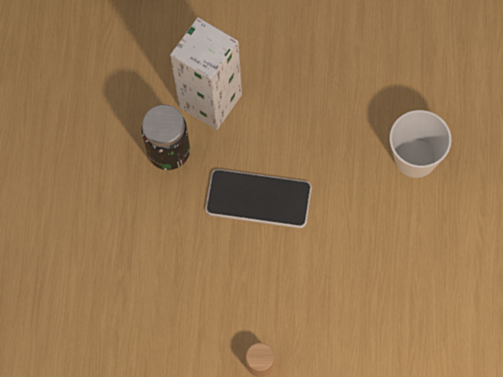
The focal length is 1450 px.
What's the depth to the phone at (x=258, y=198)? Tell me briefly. From where the picture was taken, the phone at (x=258, y=198) is about 2.15 m away.
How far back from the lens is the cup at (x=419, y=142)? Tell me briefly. The camera is separated from the cup at (x=419, y=142) by 2.18 m.
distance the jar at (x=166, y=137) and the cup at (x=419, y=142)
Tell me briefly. Between the jar at (x=166, y=137) and the cup at (x=419, y=142), the distance is 0.39 m.
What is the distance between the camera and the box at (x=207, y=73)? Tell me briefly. From the lens, the box at (x=207, y=73) is about 2.02 m away.
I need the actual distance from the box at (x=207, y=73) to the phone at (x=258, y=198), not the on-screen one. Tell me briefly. Between the box at (x=207, y=73) and the phone at (x=258, y=198), the distance is 0.24 m.
